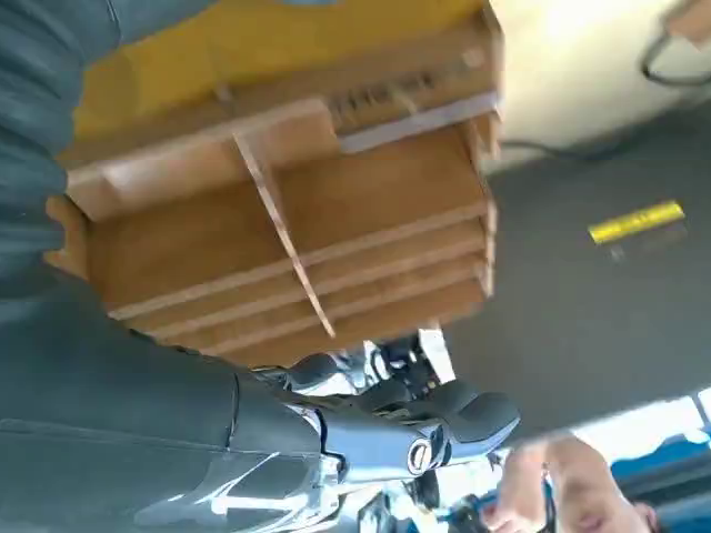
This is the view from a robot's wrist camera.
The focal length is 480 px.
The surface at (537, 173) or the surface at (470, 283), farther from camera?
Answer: the surface at (537, 173)
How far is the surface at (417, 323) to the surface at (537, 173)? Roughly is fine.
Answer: 232 millimetres
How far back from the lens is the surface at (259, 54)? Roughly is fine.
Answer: 186 millimetres
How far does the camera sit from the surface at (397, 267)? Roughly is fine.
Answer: 276 millimetres
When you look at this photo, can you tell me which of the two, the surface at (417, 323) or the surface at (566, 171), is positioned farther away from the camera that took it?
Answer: the surface at (566, 171)
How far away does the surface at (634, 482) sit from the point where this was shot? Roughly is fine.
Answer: 4639 millimetres
